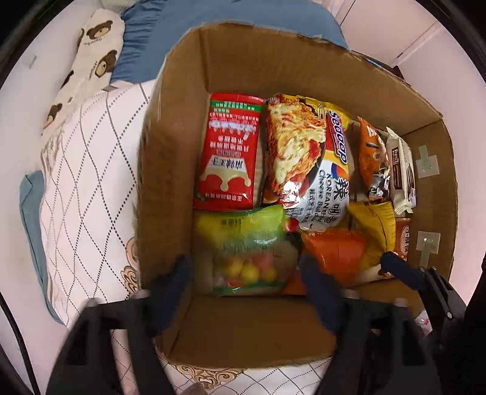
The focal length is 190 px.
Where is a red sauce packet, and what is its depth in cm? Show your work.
Pixel: (228, 151)
Opposite edges: (203, 149), (257, 157)
Size in the image = √((257 − 203)² + (157 − 149)²) = 55 px
Actual size ≈ 5.6 cm
Depth = focal length × actual size ÷ size in the image = 190 × 5.6 ÷ 55 = 19.3 cm
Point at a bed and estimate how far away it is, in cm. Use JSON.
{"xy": [90, 188], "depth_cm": 18.9}
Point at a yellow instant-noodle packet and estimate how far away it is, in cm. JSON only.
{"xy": [307, 158], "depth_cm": 16.5}
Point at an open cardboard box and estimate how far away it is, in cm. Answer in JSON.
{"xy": [273, 66], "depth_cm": 13.9}
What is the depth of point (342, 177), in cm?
17.1
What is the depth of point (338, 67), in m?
0.124
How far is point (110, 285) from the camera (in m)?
0.200
